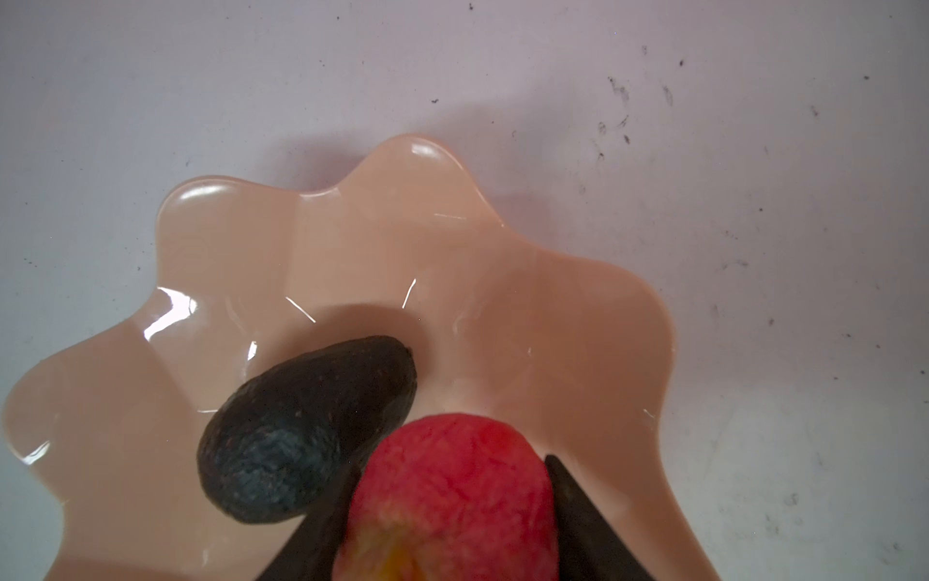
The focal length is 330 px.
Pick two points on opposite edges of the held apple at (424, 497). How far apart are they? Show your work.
Actual size ≈ 4.7 cm
Edge pixels: (352, 497), (552, 497)
Size in the image = 552 − 352 = 200 px
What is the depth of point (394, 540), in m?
0.065
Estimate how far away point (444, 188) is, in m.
0.125
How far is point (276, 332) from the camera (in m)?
0.164
